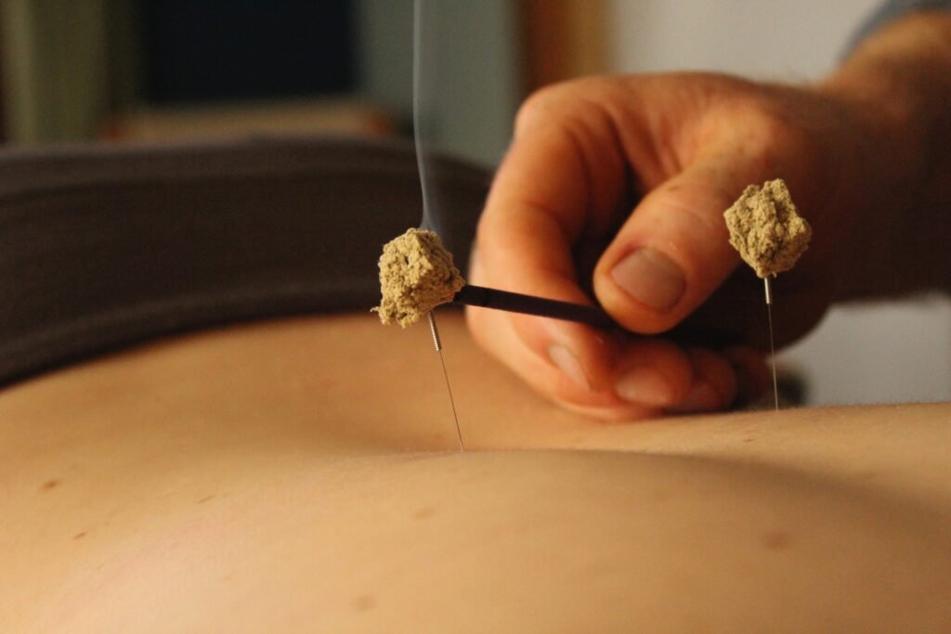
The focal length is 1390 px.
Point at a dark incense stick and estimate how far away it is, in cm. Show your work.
Pixel: (584, 316)
Opposite edges: (459, 292), (741, 342)
Span in pixels = √((741 - 459)² + (342 - 292)²) = 286 px
Physical span ≈ 6.2 cm
Depth = focal length · physical span / span in pixels = 1390 · 6.2 / 286 = 30.1 cm
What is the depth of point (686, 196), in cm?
31.7
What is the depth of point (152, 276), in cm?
35.4
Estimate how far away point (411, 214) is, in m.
0.392
